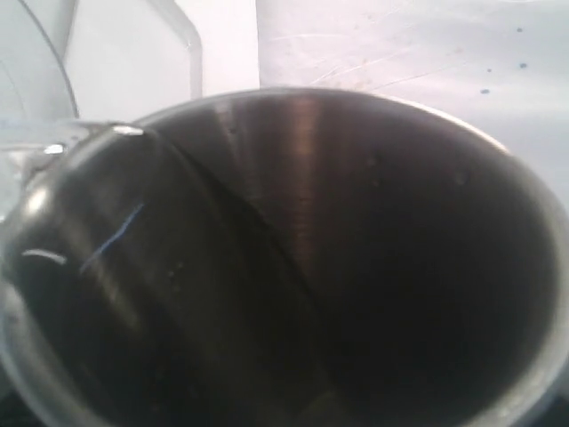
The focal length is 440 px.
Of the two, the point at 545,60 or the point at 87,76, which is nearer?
the point at 87,76

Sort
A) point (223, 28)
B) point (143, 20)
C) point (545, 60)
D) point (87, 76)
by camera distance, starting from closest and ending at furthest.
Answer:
1. point (87, 76)
2. point (143, 20)
3. point (545, 60)
4. point (223, 28)

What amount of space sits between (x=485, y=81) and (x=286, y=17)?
1.415 ft

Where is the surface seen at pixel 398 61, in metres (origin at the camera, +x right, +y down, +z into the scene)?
(0.189, -0.216, 0.721)

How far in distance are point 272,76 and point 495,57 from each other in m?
0.382

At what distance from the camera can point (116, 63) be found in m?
0.412

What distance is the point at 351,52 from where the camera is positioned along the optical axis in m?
0.777

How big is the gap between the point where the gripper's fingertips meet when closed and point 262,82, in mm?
739

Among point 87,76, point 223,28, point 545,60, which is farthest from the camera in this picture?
point 223,28

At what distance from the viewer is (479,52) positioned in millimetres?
665

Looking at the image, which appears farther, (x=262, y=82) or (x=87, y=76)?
(x=262, y=82)

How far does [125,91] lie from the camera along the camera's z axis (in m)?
0.415

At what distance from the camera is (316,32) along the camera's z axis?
83.8cm

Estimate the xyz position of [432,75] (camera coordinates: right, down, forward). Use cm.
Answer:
(23.0, -18.4, 68.1)

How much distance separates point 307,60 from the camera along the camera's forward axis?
81.6cm

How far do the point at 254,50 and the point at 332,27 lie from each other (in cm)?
15.2

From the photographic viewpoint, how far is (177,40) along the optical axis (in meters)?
0.542

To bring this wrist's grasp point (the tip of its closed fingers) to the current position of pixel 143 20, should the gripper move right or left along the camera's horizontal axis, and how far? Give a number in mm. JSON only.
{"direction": "left", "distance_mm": 153}

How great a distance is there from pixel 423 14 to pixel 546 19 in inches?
7.28

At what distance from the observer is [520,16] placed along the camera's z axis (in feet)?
2.167

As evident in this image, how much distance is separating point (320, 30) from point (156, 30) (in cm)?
41.9

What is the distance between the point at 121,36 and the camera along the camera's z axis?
1.417 ft

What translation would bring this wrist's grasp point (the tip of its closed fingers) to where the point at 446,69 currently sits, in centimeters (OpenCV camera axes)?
(24.8, -22.4, 55.5)

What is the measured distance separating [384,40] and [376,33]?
0.085 ft

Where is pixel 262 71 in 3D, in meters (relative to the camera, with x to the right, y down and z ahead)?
(-0.039, -0.232, 0.830)

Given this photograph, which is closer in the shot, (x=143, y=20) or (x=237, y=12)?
(x=143, y=20)
